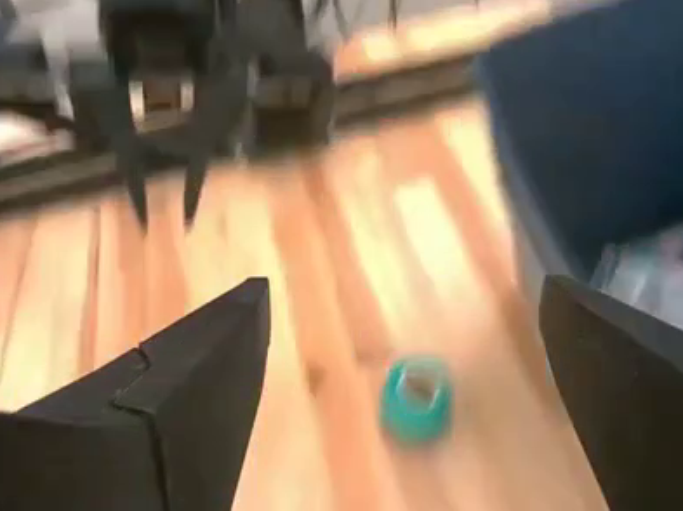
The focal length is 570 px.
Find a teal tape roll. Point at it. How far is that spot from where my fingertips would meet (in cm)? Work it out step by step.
Where the fingertips would meet: at (408, 298), depth ≈ 10.9 cm
Teal tape roll: at (414, 395), depth ≈ 40.9 cm
Ahead = object depth - fingertip depth = 40.9 - 10.9 = 30.0 cm
Right of the fingertips ≈ 3.4 cm
Down from the fingertips ≈ 12.1 cm
Total distance = √(ahead² + right² + down²) = √(30.0² + 3.4² + 12.1²) = 32.5 cm
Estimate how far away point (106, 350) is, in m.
0.509
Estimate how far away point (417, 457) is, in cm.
42.7
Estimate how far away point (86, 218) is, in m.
0.617
